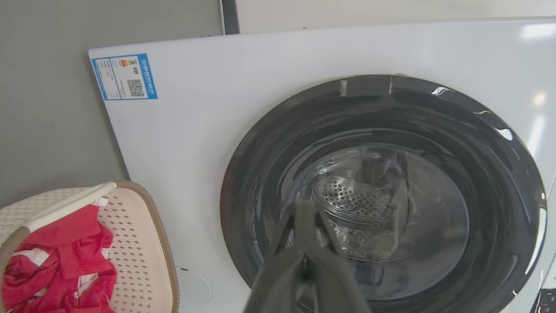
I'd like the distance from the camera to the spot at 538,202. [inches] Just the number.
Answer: 13.4
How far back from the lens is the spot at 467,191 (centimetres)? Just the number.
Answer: 37.5
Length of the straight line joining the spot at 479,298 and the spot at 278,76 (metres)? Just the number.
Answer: 0.438
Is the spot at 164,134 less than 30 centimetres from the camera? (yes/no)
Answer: no
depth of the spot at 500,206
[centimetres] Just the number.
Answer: 35.9
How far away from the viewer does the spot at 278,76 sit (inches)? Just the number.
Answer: 16.2
